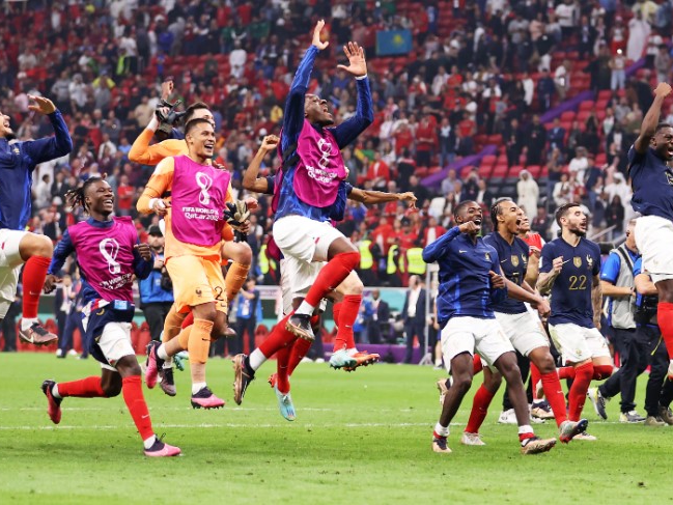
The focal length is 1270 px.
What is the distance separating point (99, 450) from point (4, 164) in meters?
2.84

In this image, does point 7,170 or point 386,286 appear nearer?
point 7,170

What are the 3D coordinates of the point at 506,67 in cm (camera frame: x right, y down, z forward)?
(464, -504, 3467)

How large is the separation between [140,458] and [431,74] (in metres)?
27.2

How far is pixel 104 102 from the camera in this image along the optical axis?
40.7 m

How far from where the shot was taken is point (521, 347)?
1223cm

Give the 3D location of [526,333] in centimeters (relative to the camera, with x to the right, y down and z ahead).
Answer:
(182, 78, 1219)

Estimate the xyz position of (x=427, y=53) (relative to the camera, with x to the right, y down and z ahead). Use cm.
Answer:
(266, -579, 3695)

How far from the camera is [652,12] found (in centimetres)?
3354

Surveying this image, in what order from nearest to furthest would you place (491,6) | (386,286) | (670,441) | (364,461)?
(364,461) < (670,441) < (386,286) < (491,6)

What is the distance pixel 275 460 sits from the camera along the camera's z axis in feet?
33.2

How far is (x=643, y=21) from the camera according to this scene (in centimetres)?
3360

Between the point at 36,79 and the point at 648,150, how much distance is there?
33.7 m

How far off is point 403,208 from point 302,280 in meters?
19.5

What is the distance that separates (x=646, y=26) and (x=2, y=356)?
18521 mm

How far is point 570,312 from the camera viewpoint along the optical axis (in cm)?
1336

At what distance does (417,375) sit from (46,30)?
26.1 m

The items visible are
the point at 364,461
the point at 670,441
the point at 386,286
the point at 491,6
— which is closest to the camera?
the point at 364,461

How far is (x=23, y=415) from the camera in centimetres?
1392

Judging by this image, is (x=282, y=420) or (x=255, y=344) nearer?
(x=282, y=420)

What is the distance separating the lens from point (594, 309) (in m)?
14.5

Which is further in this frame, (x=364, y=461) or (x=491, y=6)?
(x=491, y=6)

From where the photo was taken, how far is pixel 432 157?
34046mm
